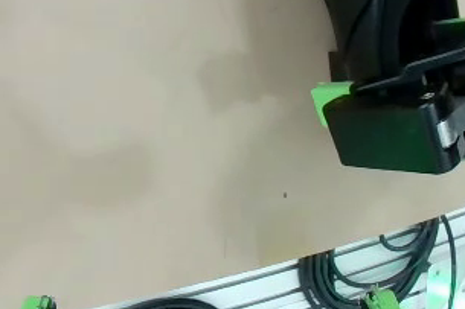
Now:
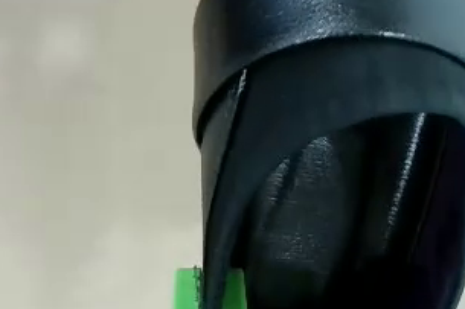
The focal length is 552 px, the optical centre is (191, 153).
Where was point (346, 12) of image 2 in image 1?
moved
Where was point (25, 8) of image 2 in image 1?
out of view
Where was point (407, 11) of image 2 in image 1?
moved
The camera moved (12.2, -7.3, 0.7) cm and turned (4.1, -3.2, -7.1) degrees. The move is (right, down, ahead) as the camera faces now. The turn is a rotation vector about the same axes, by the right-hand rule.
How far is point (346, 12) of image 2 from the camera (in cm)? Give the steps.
Match in image 1: it moved, so can't triangulate
Depth ≈ 9.1 cm
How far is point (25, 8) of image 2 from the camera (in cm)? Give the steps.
Match in image 1: out of view, so can't triangulate
Depth ≈ 30.3 cm
